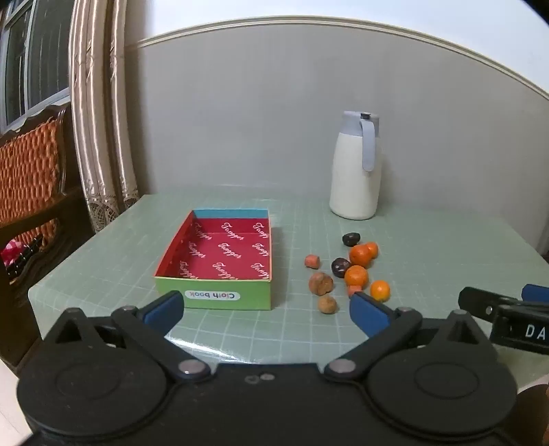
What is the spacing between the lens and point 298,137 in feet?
2.241

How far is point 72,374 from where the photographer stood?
1.74 inches

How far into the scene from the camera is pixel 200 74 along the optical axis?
24.93 inches

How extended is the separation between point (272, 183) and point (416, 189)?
0.447m

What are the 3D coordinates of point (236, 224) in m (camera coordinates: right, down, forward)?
(-0.069, -0.015, 0.533)

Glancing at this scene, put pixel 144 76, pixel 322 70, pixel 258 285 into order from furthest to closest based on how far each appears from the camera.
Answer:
pixel 144 76 → pixel 322 70 → pixel 258 285

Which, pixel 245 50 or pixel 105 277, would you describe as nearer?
pixel 105 277

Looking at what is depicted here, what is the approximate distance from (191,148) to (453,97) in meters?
0.833

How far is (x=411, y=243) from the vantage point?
1.685 feet

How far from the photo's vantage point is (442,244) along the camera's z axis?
50.4 cm

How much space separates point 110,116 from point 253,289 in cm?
71.4

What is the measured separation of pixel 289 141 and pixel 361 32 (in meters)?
0.399

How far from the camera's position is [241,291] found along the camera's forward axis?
33.1 cm

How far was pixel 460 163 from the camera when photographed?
0.625 m

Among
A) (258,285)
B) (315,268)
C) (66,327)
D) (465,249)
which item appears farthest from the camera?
(465,249)

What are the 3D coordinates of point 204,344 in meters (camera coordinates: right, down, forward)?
(-0.082, 0.143, 0.295)

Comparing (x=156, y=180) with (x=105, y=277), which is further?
(x=156, y=180)

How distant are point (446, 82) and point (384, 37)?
0.743 ft

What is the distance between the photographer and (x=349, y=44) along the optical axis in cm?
53.9

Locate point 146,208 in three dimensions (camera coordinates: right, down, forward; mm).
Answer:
(-358, -68, 684)

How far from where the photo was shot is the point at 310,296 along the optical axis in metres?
0.379

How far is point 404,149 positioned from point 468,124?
0.260 m
